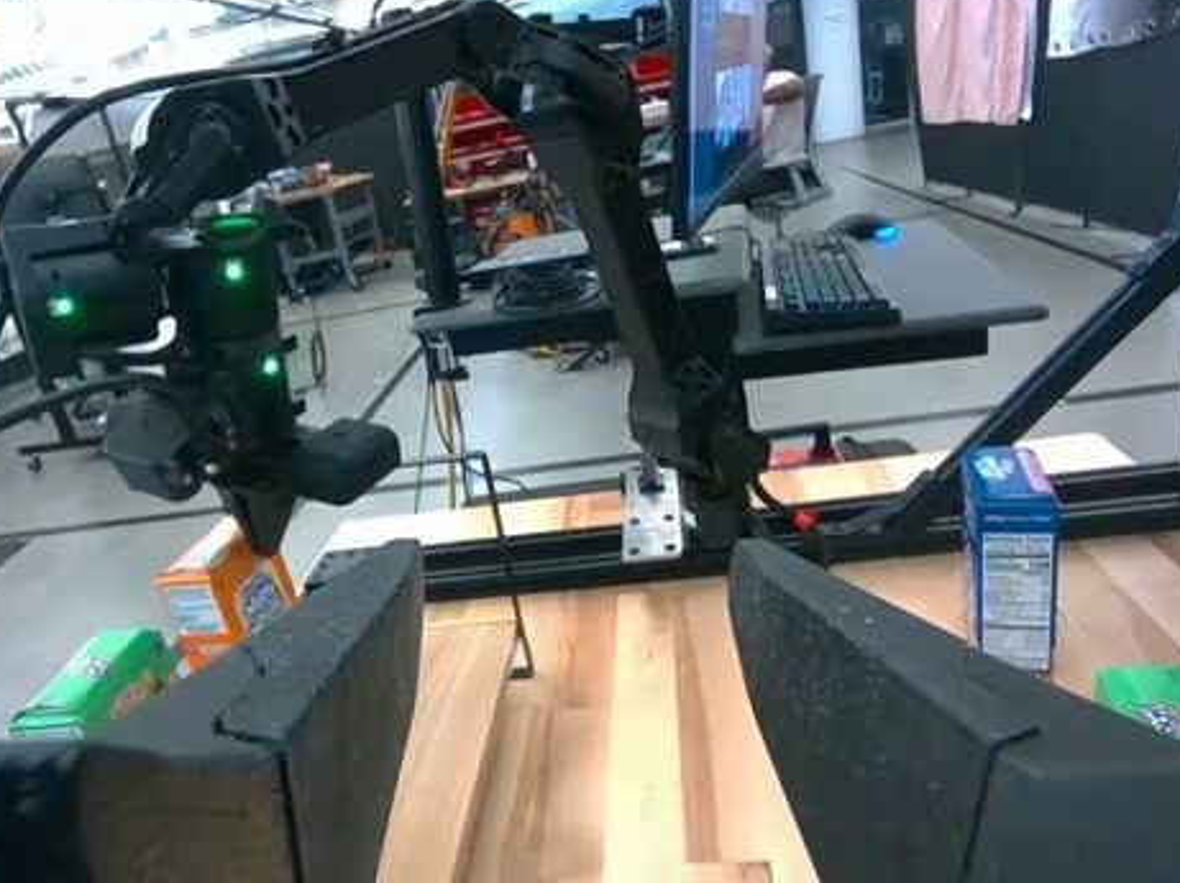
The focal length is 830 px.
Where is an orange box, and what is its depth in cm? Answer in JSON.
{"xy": [226, 589], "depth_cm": 50.7}
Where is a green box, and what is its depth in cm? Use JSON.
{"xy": [119, 674], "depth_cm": 41.8}
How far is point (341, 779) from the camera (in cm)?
7.2
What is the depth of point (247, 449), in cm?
46.4
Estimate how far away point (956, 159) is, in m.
5.480
